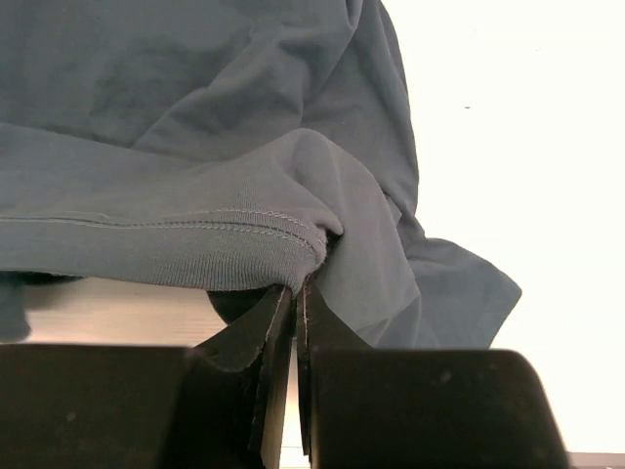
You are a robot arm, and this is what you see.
**which of the surface at (96, 193) and the surface at (377, 387) does the camera see from farther away**
surface at (96, 193)

**At what distance from the camera does the surface at (584, 47) appear (mm)? Digits only.**
360

**Between the surface at (487, 30) and the surface at (96, 193), how far is it (mm)? Digits only.**
358

**What's the 3D distance the surface at (317, 218) to the surface at (340, 345) (mm)? Digits only.**
81

**I want to know how far the surface at (487, 30) is from the camera. I need it in mm. Digits only.**
348

**By how much does the camera's distance to the surface at (317, 218) exceed its distance to the surface at (340, 345) (mm)? Digits only.**
74

